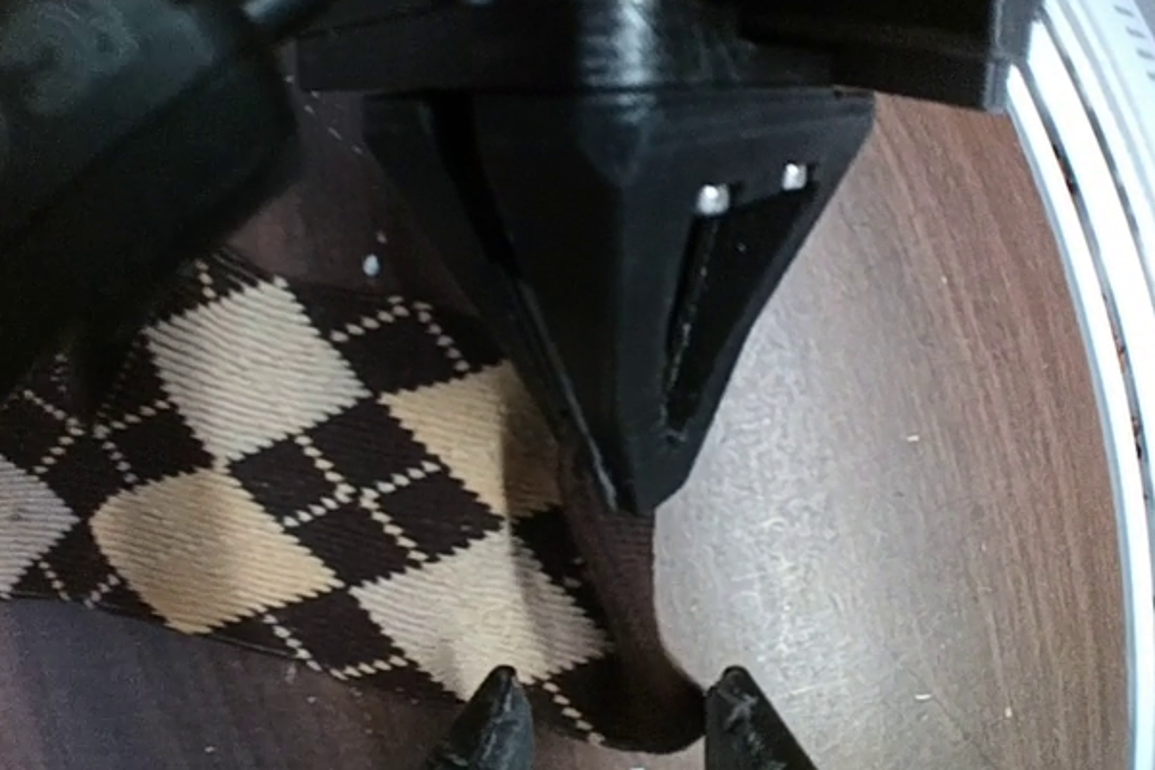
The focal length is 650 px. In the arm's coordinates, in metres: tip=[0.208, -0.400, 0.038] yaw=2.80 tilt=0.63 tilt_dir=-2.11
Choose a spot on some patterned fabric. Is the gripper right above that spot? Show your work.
Patterned fabric: at (310, 476)
Where the gripper would land: (601, 662)
Gap right in the picture ≈ -0.056 m
Gap up in the picture ≈ 0.034 m
Picture right, in the arm's axes = (cos(yaw), sin(yaw)) = (cos(2.80), sin(2.80)) = (-0.942, 0.335)
Picture up, in the arm's axes = (-sin(yaw), cos(yaw)) = (-0.335, -0.942)
Move = gap right × picture right + gap up × picture up = -0.056 × (-0.942, 0.335) + 0.034 × (-0.335, -0.942) = (0.041, -0.051) m
New position = tip + move = (0.208, -0.400) + (0.041, -0.051) = (0.249, -0.451) m
Length of the move = √(0.041² + (-0.051)²) = 0.065 m
Lined up (within 0.02 m)? 0.065 ≥ 0.02, so no
